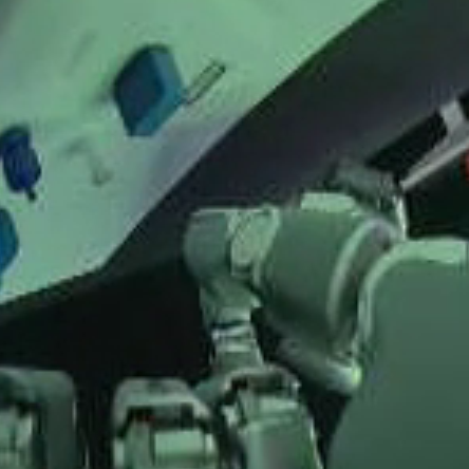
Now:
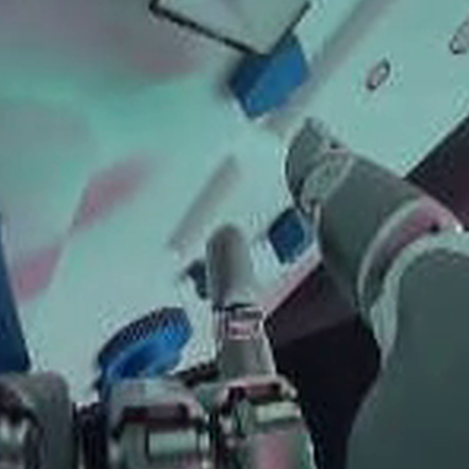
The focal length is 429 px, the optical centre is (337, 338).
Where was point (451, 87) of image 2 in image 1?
out of view
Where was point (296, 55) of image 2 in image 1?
out of view
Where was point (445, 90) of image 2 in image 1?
out of view
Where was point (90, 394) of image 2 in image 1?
out of view
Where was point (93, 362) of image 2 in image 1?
out of view
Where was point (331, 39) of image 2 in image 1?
out of view
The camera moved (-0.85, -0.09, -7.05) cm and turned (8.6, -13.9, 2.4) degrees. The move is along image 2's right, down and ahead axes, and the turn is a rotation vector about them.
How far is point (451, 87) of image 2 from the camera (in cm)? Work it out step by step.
In image 1: out of view, so can't triangulate
Estimated depth ≈ 21.0 cm
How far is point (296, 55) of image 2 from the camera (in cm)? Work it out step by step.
In image 1: out of view, so can't triangulate
Estimated depth ≈ 12.4 cm
